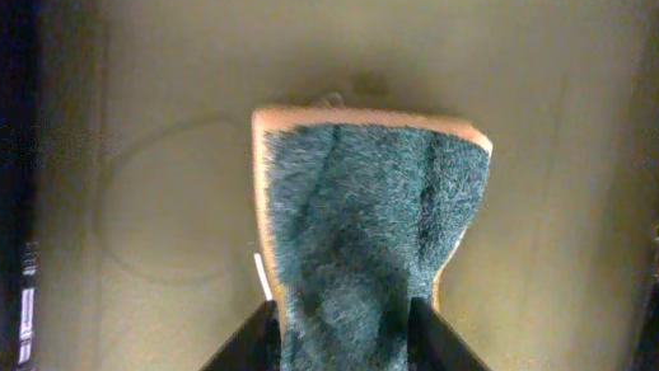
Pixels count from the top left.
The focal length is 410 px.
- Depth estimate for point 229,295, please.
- Around 122 mm.
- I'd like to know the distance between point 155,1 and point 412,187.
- It comes to 82 mm.
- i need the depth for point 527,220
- Roughly 116 mm.
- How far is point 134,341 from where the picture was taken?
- Maybe 125 mm.
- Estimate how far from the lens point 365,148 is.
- Maybe 88 mm.
